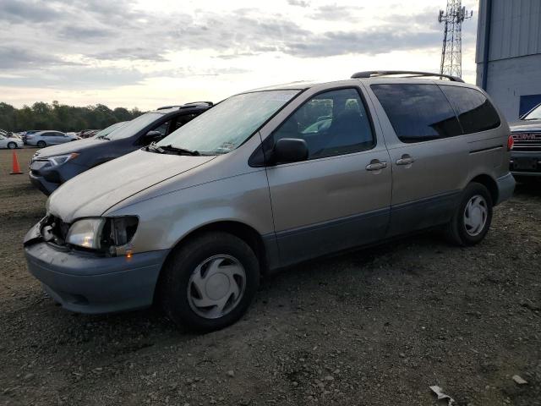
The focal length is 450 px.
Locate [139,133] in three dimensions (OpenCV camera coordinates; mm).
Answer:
(-1982, -1058, 6867)

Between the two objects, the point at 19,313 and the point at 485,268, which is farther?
the point at 485,268

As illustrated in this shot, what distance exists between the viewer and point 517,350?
285 centimetres

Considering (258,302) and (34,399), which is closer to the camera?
(34,399)

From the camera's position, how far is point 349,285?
3.86 metres

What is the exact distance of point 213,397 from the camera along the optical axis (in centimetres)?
248

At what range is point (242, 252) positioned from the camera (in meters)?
3.11

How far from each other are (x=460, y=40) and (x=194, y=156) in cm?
5013

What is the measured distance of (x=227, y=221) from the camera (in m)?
3.05

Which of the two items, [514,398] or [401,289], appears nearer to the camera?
[514,398]

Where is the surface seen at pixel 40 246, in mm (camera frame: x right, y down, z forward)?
(-1586, 300, 3117)

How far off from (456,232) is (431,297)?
1.21 metres

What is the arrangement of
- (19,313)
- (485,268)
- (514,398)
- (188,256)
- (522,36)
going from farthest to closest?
(522,36)
(485,268)
(19,313)
(188,256)
(514,398)

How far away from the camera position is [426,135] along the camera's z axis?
414cm

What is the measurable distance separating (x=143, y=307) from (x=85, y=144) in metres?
4.80

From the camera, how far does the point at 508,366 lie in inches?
106

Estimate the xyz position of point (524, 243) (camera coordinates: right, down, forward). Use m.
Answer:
(2.73, 0.43, 4.86)

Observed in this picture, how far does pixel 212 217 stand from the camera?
9.68 feet

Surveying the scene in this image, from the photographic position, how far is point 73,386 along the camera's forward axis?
2.61 m

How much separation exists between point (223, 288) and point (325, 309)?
2.80 ft

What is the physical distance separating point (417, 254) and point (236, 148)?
236 cm

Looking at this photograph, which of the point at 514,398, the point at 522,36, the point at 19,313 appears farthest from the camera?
the point at 522,36

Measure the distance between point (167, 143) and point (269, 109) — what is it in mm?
1024
